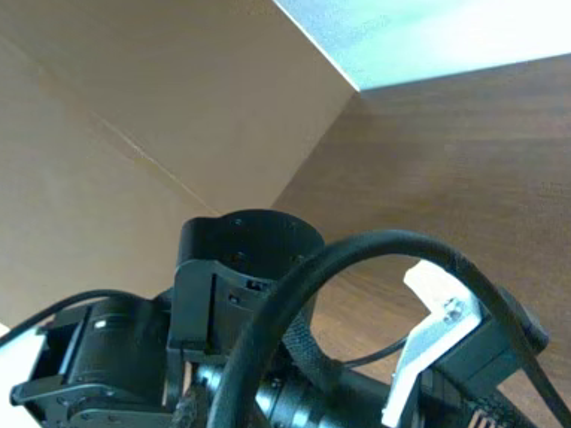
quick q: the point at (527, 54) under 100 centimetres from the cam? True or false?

true

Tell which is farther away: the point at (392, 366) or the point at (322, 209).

point at (322, 209)

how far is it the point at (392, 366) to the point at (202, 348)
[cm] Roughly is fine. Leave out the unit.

39

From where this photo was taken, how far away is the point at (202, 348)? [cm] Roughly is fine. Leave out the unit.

23

